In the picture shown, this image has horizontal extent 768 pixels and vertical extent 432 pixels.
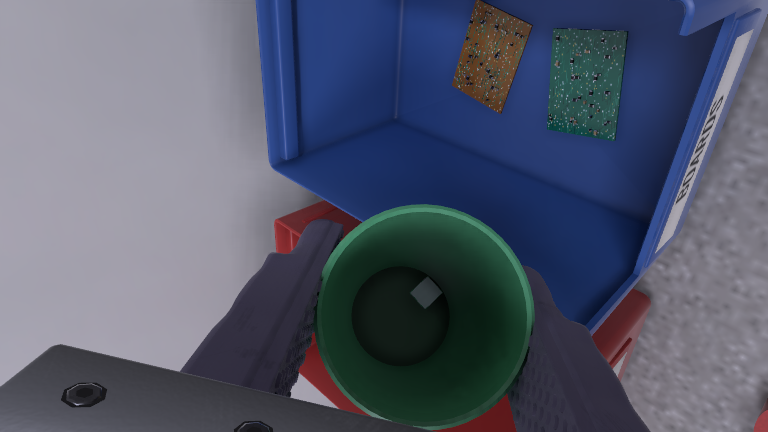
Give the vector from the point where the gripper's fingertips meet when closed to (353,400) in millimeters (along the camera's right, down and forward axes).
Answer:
(-19, 25, -49)

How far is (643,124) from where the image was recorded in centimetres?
30.7

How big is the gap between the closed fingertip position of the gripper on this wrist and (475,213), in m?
0.154

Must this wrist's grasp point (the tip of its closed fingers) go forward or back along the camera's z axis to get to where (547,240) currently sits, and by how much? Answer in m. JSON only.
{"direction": "forward", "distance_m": 0.124}

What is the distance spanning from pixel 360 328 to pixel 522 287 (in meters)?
0.094

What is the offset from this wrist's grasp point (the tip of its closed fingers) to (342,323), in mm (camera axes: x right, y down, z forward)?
(-26, 16, 2)

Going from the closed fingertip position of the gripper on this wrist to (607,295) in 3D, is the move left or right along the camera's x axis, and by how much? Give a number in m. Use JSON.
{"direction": "right", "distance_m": 0.099}

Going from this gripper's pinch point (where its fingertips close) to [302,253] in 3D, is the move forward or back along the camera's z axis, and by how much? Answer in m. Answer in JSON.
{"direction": "back", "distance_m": 0.037}

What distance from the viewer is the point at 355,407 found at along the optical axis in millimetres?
437

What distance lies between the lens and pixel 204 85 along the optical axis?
362mm

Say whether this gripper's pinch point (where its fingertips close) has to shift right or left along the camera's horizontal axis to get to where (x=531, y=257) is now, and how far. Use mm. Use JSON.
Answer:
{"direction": "right", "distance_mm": 68}

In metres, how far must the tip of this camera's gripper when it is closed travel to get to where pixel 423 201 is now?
0.159

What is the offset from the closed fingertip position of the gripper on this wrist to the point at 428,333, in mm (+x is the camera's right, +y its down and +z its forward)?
(6, 27, 36)

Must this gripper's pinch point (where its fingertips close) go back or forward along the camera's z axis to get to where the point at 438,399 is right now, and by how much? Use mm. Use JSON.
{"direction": "back", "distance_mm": 28}

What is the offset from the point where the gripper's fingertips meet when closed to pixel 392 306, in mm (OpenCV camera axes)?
(-8, 17, 38)

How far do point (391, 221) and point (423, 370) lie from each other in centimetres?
7.7

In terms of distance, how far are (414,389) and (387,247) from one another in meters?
0.046

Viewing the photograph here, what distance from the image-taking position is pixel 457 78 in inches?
15.07

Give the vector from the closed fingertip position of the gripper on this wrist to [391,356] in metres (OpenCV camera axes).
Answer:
(-0.008, 0.036, 0.034)

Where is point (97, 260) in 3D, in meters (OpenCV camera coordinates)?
(-0.188, 0.029, 0.358)
